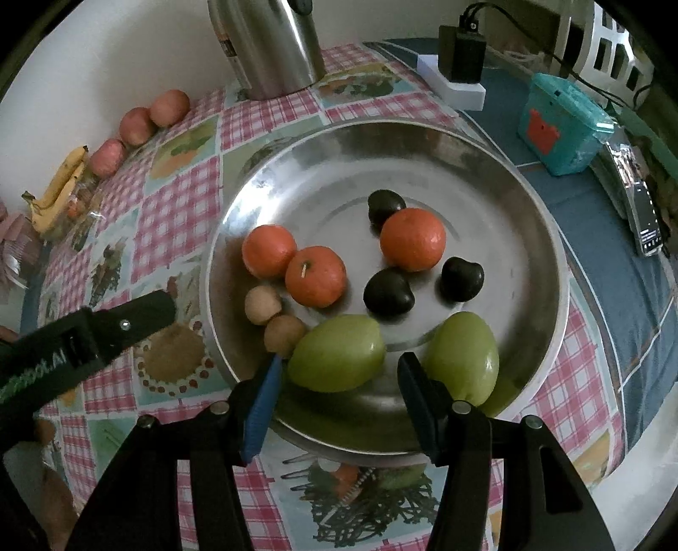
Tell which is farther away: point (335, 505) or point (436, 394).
point (335, 505)
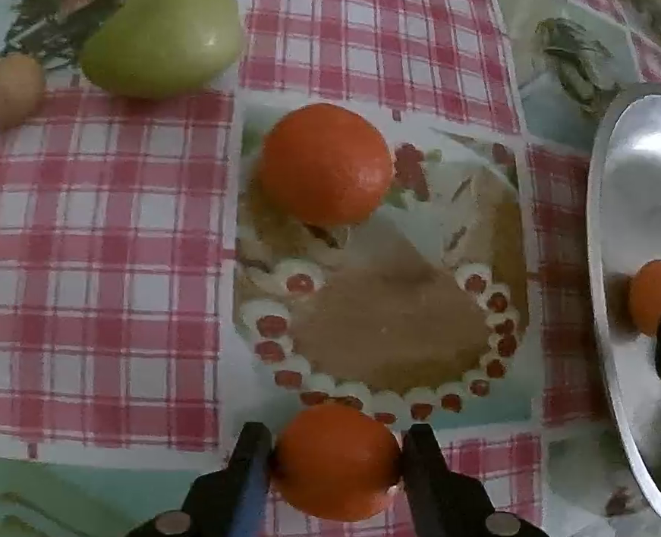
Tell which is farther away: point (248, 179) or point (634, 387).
point (634, 387)
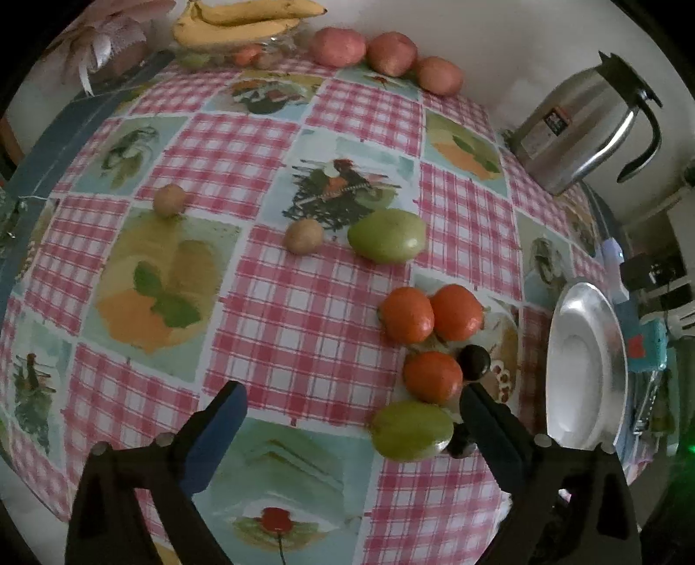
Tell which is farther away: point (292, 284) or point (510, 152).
point (510, 152)
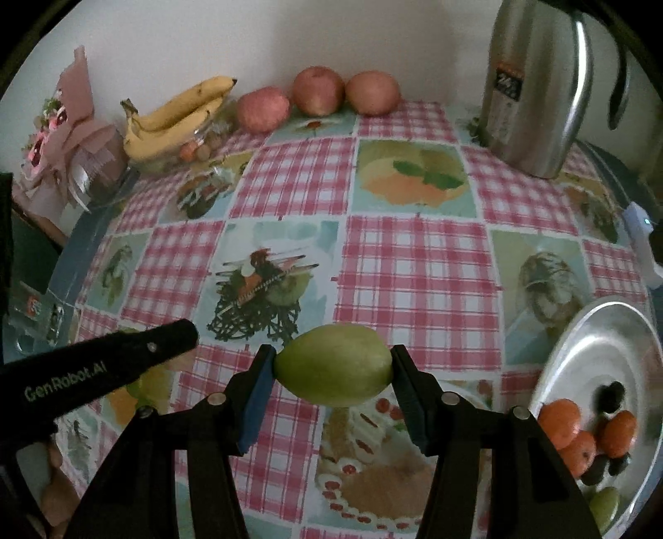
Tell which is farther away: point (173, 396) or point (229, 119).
point (229, 119)
